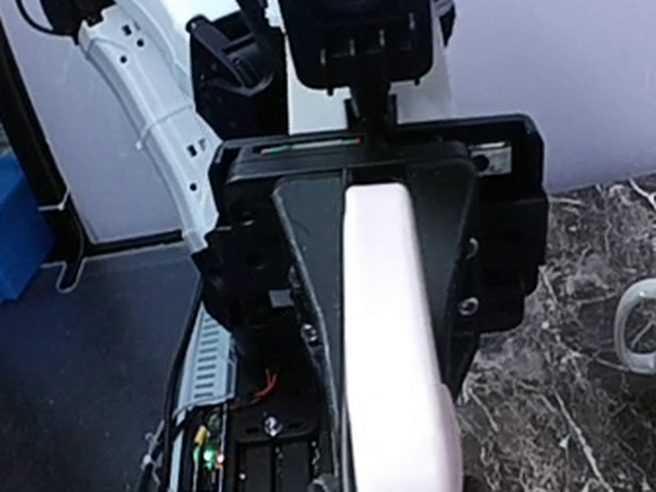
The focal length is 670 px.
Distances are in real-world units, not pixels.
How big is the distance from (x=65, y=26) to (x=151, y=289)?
317 mm

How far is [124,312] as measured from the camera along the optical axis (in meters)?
0.682

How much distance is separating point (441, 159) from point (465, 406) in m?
0.378

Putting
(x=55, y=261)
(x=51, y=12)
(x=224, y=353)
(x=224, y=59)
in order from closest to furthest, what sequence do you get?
(x=224, y=59)
(x=51, y=12)
(x=224, y=353)
(x=55, y=261)

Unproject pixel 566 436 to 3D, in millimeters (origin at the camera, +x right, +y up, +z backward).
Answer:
(177, -147, -473)

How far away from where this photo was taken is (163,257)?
744mm

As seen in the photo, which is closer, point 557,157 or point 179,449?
point 179,449

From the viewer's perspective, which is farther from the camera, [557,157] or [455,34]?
[557,157]

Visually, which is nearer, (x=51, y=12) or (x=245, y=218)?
(x=245, y=218)

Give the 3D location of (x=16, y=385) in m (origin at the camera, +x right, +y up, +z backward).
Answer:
(-0.312, -0.144, -0.620)

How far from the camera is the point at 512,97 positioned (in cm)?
69.0

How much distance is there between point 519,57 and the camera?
66.3 cm

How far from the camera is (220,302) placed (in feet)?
1.690

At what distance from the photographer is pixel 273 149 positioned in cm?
19.8

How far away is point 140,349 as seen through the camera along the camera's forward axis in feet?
2.076

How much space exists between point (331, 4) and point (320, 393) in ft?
1.410

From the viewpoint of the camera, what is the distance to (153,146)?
1.579 feet

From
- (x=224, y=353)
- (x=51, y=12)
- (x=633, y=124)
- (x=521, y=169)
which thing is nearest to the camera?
(x=521, y=169)

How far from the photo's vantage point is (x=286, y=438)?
51.6 cm

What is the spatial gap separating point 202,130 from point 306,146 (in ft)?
0.969

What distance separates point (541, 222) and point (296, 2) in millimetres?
102

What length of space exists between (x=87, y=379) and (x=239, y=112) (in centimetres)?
41.1

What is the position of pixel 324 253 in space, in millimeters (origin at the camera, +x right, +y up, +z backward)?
(-1, -2, -163)
